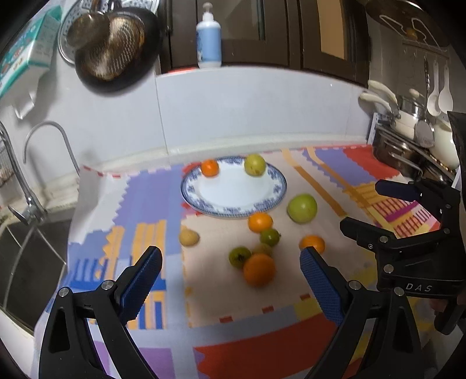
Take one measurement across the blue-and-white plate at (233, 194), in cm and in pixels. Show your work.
Actual size ≈ 21.5 cm
Edge pixels: (181, 187), (286, 187)
Size in the image = 286 - 181 = 105 px
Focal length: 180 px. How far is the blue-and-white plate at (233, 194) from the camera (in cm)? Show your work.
Distance from the camera = focal length × actual size / size in the image = 180 × 21.5 / 105 = 36.9 cm
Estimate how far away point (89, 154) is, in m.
0.372
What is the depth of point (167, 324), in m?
0.163
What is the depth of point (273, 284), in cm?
20.5
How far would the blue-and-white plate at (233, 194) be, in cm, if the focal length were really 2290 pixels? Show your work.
Distance from the camera = focal length × actual size / size in the image = 2290 × 21.5 / 105 = 468.9 cm
